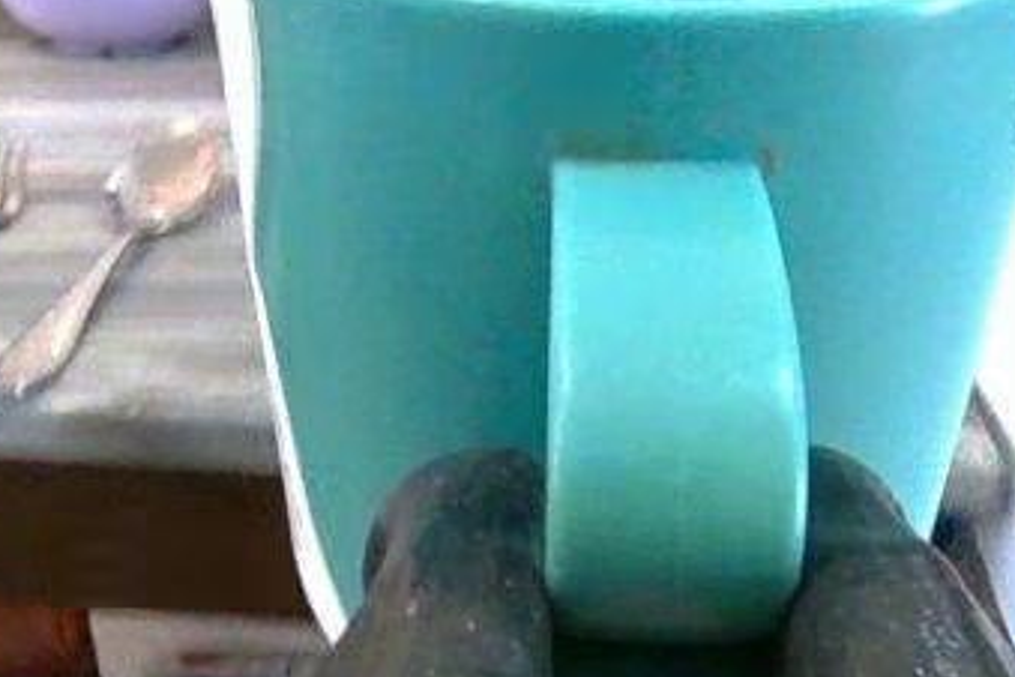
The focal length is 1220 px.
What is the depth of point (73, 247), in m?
0.411
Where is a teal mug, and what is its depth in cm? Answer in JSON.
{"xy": [645, 142], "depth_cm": 8.6}
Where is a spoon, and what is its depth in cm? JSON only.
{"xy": [160, 193], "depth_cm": 43.1}
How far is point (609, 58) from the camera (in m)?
0.083
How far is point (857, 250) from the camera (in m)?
0.097
